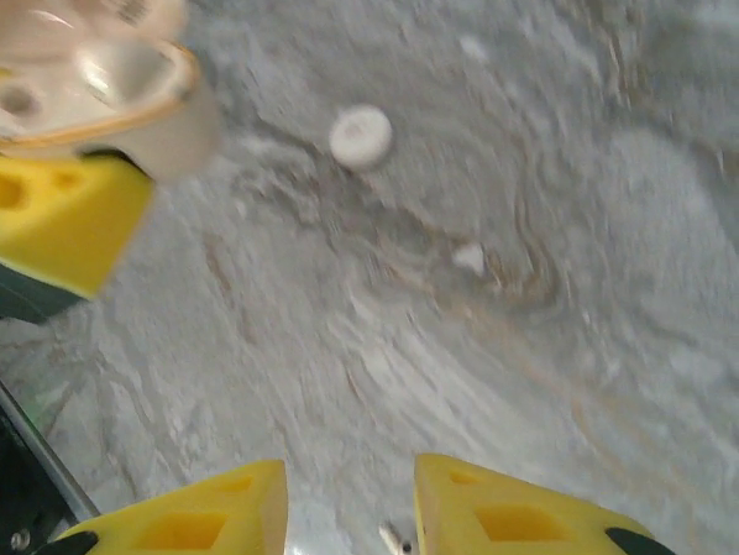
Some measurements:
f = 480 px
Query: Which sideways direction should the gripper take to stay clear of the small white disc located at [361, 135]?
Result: left
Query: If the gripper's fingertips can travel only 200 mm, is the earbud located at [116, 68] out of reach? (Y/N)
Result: N
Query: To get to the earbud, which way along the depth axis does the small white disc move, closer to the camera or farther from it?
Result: closer
